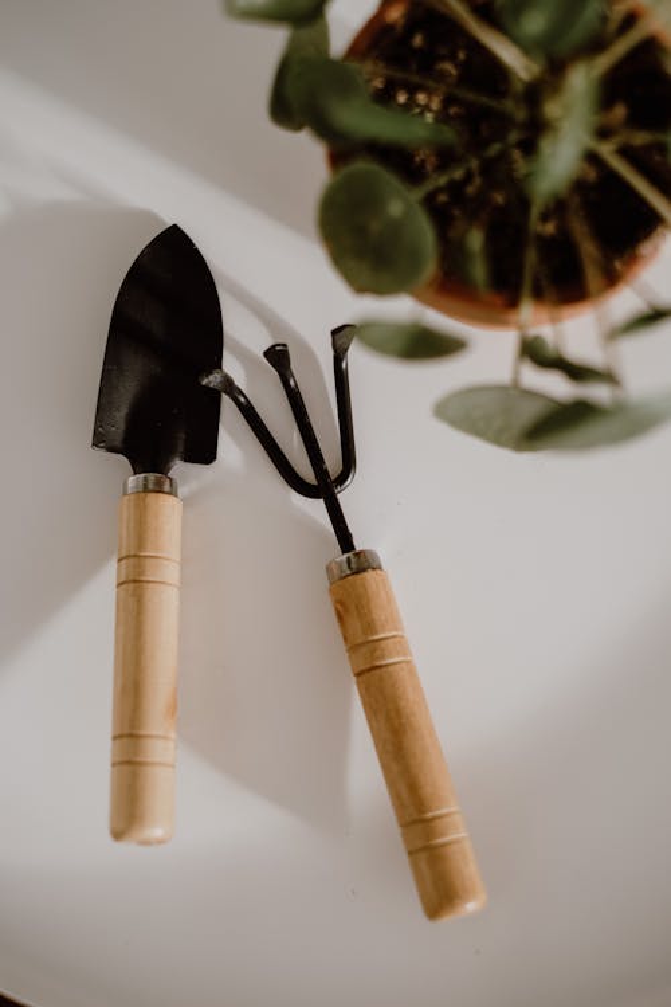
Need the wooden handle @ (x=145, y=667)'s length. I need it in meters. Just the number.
0.113

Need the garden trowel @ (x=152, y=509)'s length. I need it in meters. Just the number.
0.211

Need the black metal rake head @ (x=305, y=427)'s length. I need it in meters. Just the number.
0.077

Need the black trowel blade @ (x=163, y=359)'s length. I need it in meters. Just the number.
0.086

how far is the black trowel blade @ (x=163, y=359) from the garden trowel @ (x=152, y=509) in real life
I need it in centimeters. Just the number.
5.7

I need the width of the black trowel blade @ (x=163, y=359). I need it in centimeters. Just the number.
3.9

